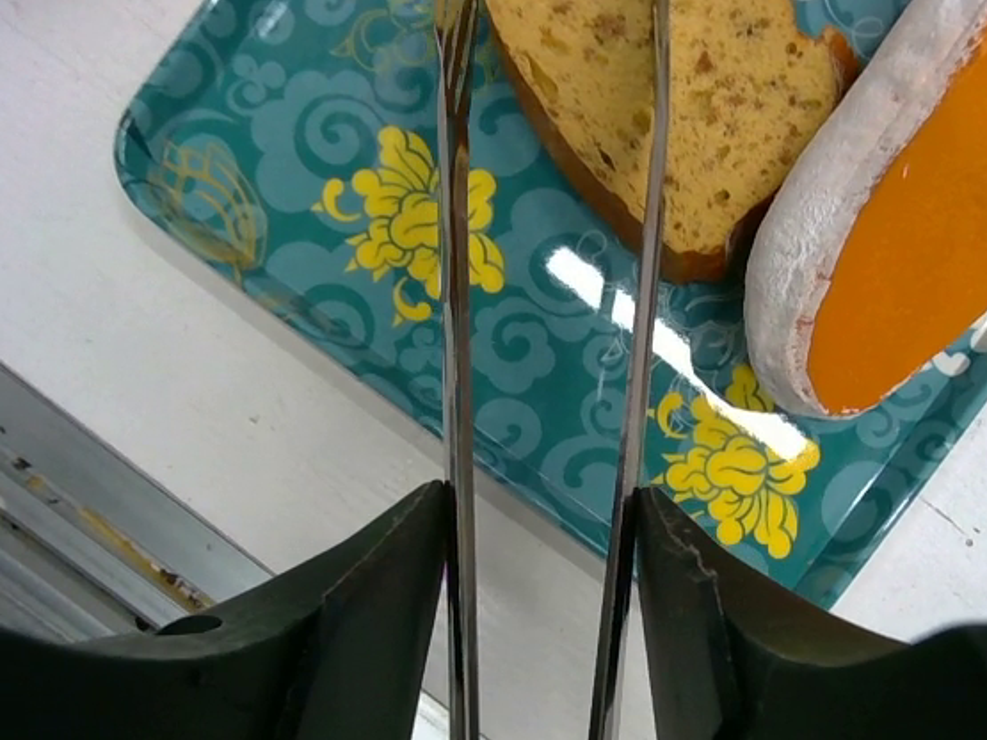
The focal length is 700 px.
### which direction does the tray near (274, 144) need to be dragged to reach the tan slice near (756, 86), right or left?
right

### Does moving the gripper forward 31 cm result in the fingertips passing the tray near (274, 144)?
yes

